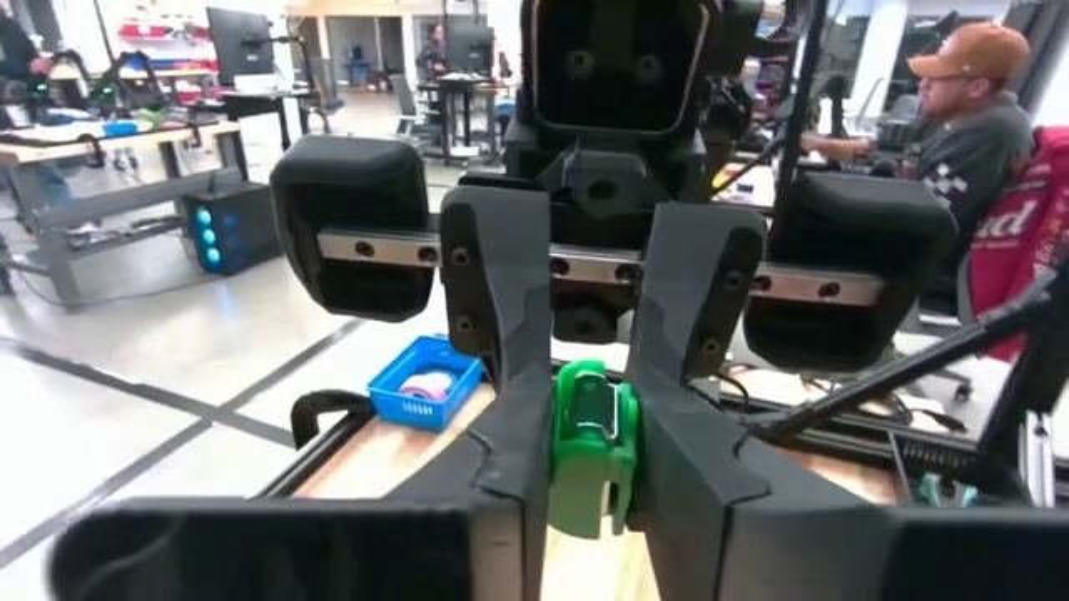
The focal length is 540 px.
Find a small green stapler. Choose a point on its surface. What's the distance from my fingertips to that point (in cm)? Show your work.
Where the fingertips would meet: pixel (588, 400), depth ≈ 11.0 cm
Small green stapler: pixel (588, 438), depth ≈ 9.0 cm
Forward = object depth - fingertip depth = 9.0 - 11.0 = -2.0 cm
Right of the fingertips ≈ -0.2 cm
Down from the fingertips ≈ 0.3 cm
Total distance = √(forward² + right² + down²) = √((-2.0)² + (-0.2)² + 0.3²) = 2.0 cm
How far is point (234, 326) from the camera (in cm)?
291.6
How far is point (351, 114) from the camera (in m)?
5.42
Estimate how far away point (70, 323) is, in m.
2.89
